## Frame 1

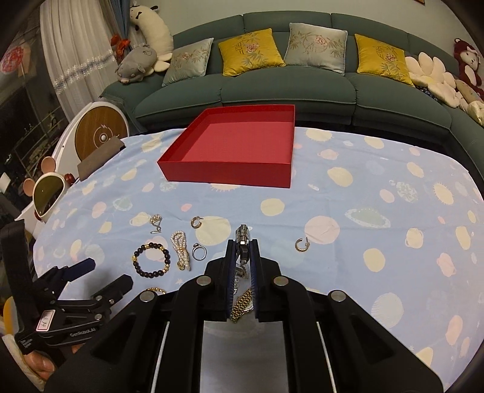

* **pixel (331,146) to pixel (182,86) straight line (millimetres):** 1100
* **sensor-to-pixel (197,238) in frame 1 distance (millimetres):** 250
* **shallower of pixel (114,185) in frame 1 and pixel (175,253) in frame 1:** pixel (175,253) in frame 1
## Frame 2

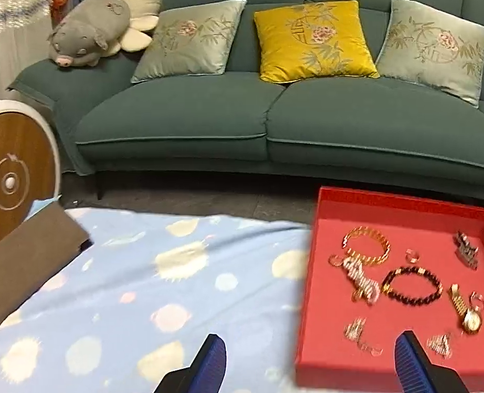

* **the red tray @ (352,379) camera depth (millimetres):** 202
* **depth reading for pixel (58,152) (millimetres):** 1071
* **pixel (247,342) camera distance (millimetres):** 277
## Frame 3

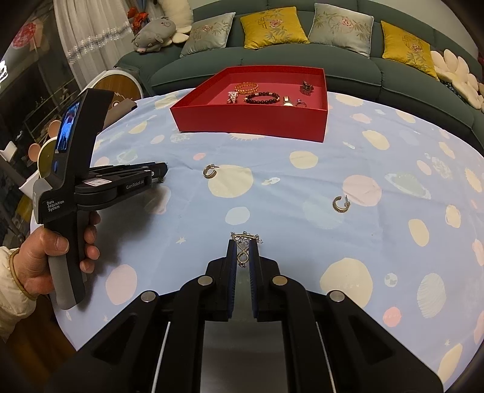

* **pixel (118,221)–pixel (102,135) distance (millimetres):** 393
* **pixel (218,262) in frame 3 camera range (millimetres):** 92
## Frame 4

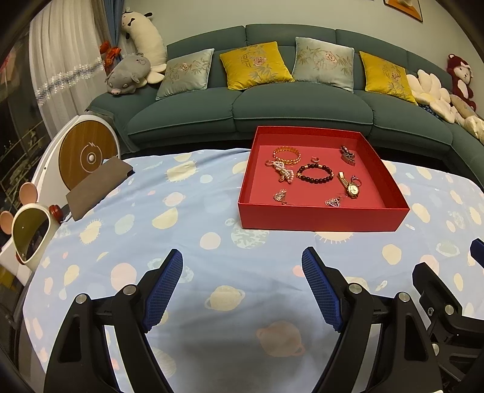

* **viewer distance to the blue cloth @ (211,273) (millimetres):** 215
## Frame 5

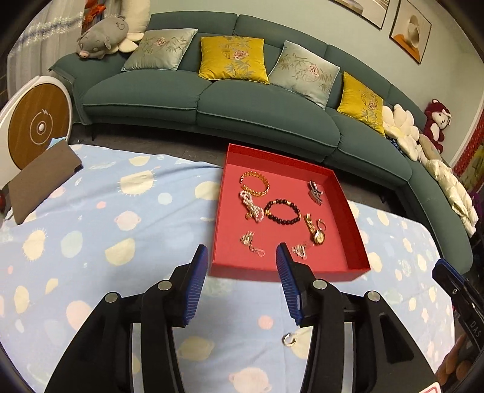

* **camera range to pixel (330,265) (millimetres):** 275
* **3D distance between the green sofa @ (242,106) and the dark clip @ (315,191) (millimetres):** 555
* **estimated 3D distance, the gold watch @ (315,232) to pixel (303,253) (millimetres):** 53
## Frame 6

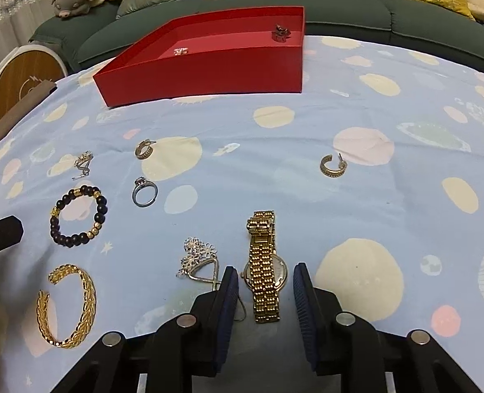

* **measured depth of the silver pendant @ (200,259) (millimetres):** 135
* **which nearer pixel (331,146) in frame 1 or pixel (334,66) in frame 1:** pixel (331,146) in frame 1
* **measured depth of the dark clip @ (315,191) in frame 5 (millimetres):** 376
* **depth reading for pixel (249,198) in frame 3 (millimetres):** 188
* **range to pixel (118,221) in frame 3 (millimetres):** 200
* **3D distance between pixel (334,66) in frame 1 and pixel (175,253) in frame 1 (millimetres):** 1264
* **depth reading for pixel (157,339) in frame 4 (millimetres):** 153
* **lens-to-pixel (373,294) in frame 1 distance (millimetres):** 151
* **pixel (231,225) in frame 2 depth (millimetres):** 416
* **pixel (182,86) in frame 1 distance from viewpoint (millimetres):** 1035
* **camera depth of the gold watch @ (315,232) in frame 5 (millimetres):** 310
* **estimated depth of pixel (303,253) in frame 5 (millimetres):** 277
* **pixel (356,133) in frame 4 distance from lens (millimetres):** 339
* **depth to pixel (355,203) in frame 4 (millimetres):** 262
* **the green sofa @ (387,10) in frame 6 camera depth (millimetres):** 596
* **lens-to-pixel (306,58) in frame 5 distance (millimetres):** 879
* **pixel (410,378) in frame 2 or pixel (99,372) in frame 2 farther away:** pixel (99,372) in frame 2
